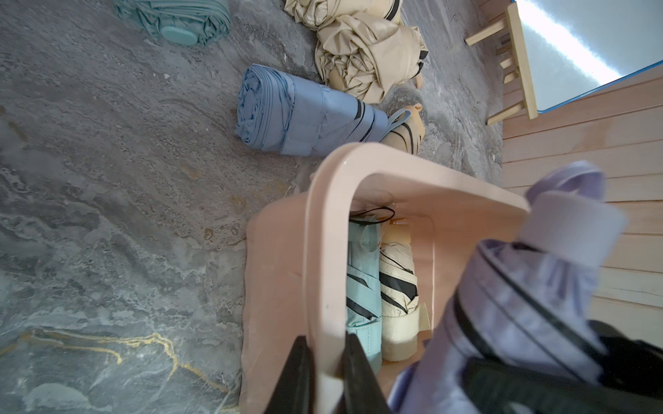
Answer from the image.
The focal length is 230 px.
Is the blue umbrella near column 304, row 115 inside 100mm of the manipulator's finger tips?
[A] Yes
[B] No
B
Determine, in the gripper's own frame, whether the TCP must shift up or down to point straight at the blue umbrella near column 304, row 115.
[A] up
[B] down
A
